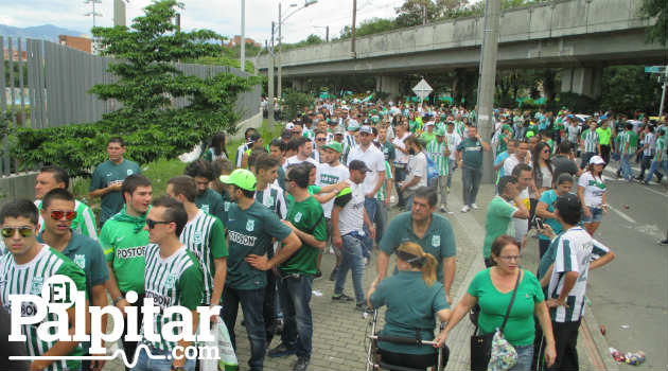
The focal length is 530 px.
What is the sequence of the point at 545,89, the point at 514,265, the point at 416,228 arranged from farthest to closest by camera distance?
the point at 545,89, the point at 416,228, the point at 514,265

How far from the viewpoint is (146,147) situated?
9852 mm

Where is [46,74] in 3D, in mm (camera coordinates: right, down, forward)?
(-5180, -1994, 9625)

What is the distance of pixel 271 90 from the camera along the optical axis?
2722cm

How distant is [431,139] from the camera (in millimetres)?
13312

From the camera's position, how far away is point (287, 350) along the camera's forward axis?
541cm

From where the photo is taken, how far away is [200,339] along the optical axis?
3.62 metres

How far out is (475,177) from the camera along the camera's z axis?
12438 mm

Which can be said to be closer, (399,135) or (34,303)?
(34,303)

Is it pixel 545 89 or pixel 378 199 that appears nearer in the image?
pixel 378 199

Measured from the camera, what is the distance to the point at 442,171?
1265cm

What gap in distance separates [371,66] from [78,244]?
47.6 m

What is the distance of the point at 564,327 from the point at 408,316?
174 centimetres

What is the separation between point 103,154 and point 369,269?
15.7 ft

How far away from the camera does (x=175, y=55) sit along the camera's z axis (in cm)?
1125

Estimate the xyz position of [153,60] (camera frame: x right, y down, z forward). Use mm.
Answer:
(-3807, -2624, 11266)

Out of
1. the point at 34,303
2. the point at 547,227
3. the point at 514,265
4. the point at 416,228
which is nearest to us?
the point at 34,303

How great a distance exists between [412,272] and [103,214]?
4.31 m

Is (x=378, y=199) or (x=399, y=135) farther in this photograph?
(x=399, y=135)

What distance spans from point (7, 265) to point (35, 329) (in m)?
0.44

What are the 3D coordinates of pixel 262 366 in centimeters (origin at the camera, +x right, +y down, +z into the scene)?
(-64, 160, 475)

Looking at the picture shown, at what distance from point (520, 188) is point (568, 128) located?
1838 cm

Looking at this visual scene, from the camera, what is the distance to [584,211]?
7957 millimetres
